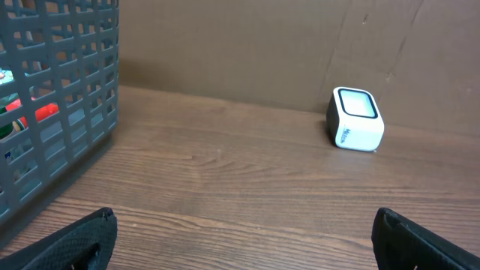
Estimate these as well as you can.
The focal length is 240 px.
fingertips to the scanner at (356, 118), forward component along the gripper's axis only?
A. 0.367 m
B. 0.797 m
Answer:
A.
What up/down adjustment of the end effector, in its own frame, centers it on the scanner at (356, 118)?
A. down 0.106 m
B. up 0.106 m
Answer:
A.
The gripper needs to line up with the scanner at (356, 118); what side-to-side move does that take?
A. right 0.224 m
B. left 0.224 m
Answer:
A.
